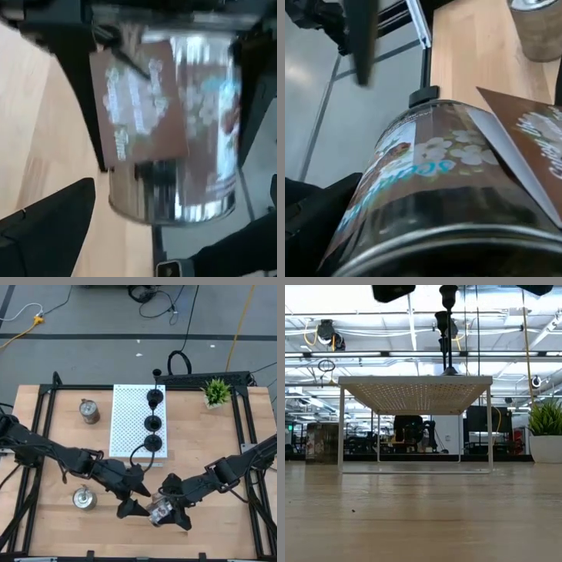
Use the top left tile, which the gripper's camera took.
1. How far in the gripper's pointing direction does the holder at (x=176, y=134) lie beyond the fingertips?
The holder at (x=176, y=134): 1 cm.
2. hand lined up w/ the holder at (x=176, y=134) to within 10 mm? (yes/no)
no
